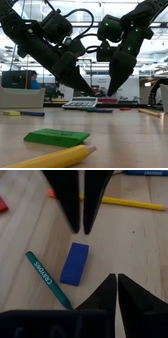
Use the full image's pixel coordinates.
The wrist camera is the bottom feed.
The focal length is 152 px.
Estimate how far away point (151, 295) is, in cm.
7.1
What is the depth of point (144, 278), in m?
0.169
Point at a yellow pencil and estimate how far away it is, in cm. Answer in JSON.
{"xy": [128, 202], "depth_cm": 22.5}
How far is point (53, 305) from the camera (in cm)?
15.1
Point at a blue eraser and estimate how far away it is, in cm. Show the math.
Pixel: (74, 263)
Edges: (68, 284), (80, 244)
Size in pixels = sqrt((80 - 68)^2 + (284 - 244)^2) = 42 px
Physical size: about 4.9 cm
Distance from the camera = focal length * physical size / size in pixels = 152 * 4.9 / 42 = 17.7 cm
